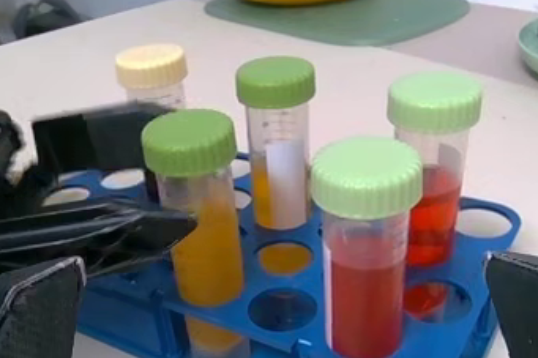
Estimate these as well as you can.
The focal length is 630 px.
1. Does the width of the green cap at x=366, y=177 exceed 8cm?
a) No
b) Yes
a) No
